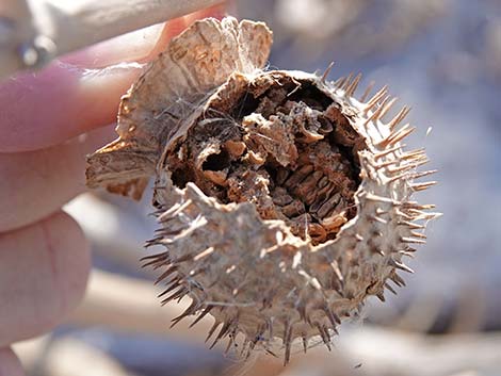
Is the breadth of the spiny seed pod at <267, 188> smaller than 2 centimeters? nope
